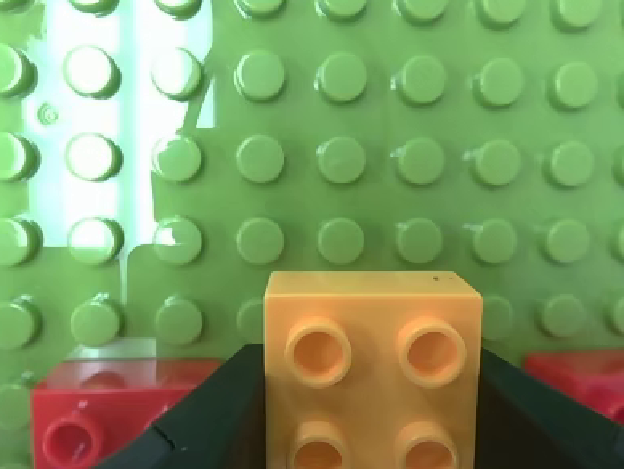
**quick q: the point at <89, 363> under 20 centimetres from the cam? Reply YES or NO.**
YES.

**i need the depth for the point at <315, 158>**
12.9 centimetres.

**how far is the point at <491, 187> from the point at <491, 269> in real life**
1.7 centimetres.

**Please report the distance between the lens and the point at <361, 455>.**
9.5 centimetres.

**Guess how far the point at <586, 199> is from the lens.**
13.5 centimetres.

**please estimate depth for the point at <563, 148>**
13.1 centimetres.

